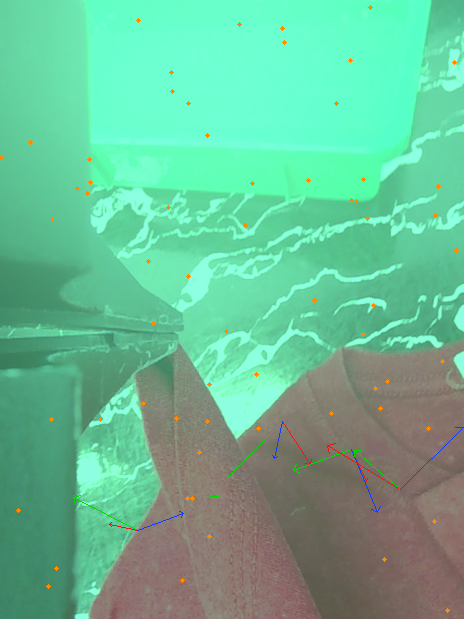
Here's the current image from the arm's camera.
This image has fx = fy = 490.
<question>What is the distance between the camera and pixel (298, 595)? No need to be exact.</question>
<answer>About 17 cm.</answer>
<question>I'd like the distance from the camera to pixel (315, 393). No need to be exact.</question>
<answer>About 25 cm.</answer>
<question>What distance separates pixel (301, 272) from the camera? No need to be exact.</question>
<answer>About 29 cm.</answer>
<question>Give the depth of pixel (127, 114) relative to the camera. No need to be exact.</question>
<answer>About 38 cm.</answer>
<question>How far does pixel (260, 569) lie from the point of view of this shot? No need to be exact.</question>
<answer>About 17 cm.</answer>
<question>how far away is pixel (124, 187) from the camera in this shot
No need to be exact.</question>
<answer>About 35 cm.</answer>
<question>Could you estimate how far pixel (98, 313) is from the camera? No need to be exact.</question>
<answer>About 9 cm.</answer>
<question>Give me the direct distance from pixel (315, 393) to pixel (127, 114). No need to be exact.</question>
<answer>About 26 cm.</answer>
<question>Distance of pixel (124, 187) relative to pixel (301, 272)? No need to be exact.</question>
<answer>About 14 cm.</answer>
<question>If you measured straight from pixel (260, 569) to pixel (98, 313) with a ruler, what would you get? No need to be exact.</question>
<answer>About 13 cm.</answer>
